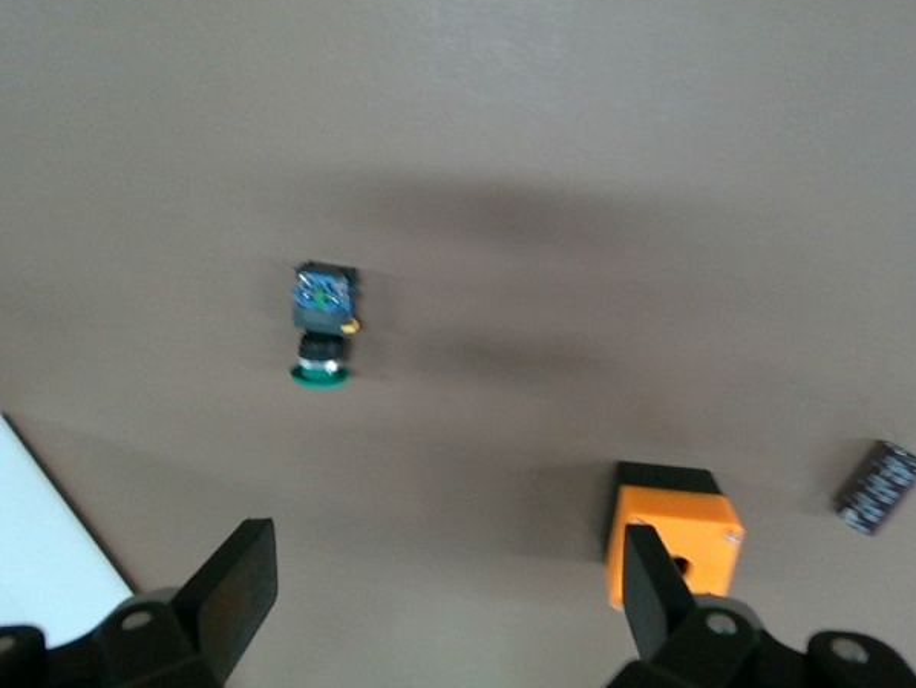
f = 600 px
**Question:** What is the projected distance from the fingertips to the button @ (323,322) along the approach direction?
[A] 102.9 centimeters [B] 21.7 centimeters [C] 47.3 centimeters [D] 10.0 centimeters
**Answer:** B

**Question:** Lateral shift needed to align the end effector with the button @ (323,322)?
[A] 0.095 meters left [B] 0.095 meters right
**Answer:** A

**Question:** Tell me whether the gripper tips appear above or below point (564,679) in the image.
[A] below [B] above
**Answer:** B

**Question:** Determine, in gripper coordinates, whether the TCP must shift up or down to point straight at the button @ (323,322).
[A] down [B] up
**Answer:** B

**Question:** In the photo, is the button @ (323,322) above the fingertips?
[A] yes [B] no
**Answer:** A

